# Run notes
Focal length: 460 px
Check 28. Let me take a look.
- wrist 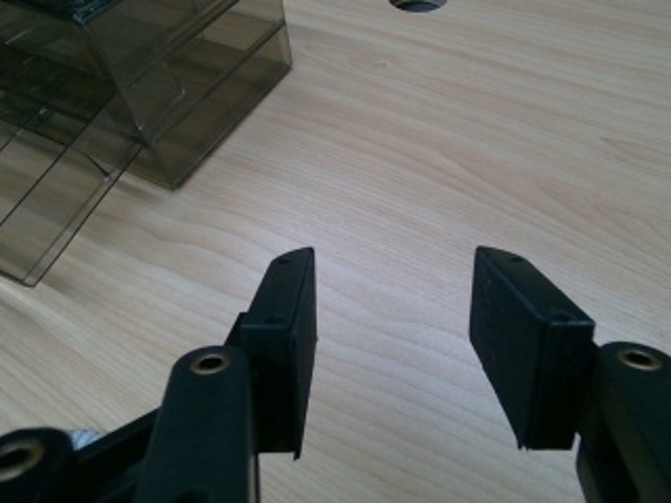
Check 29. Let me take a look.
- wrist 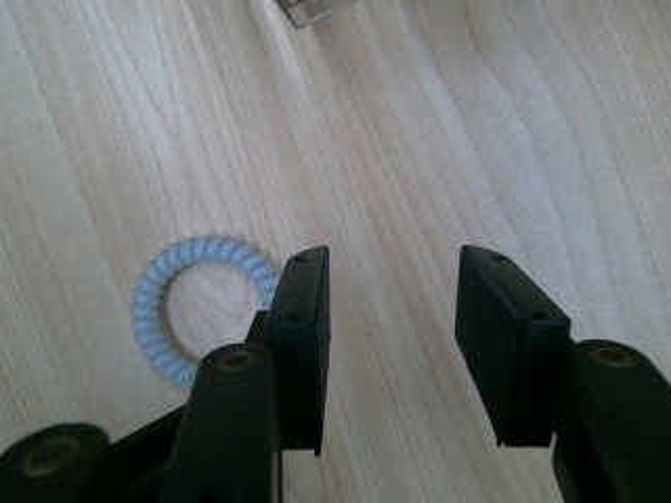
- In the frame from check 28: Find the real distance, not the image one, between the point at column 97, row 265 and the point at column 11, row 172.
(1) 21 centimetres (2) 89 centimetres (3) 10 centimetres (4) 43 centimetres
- (3) 10 centimetres
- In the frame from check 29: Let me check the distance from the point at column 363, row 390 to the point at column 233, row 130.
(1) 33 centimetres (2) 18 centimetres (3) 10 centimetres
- (3) 10 centimetres
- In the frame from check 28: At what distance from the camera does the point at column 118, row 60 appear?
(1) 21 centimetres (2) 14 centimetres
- (1) 21 centimetres
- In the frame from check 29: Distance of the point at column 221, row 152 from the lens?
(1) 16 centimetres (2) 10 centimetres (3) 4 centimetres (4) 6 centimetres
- (1) 16 centimetres
